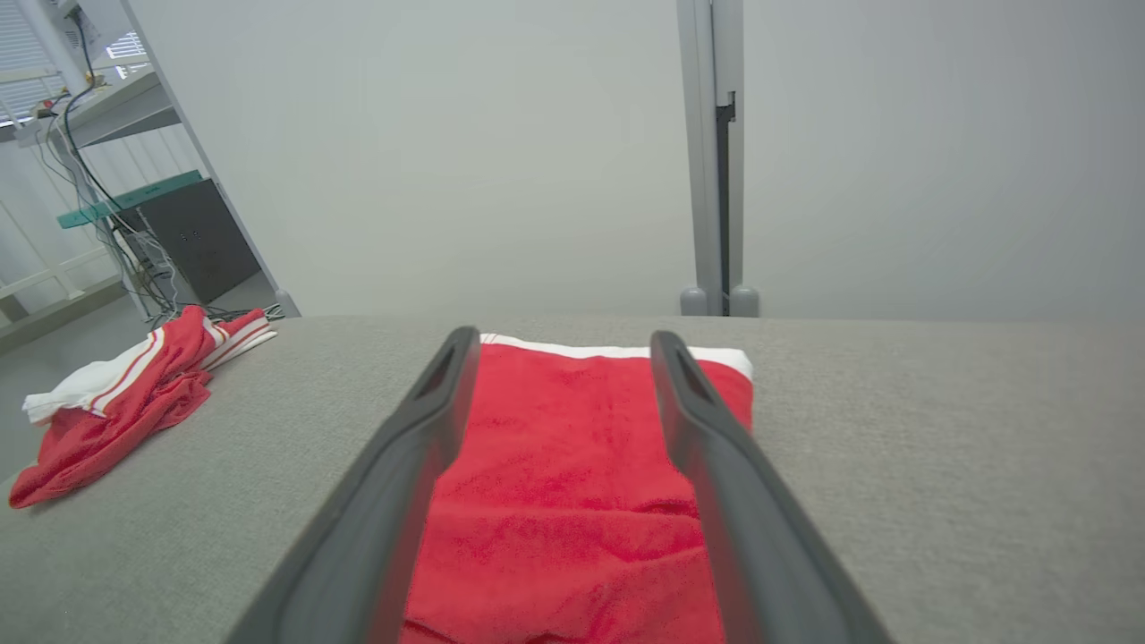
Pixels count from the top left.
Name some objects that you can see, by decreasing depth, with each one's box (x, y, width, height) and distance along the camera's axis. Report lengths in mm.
white partition panel: [126, 0, 570, 316]; 662 mm
white partition panel: [742, 0, 403, 320]; 447 mm
red towel: [9, 306, 267, 202]; 344 mm
gray desk: [0, 318, 1145, 326]; 185 mm
red towel: [402, 336, 350, 308]; 151 mm

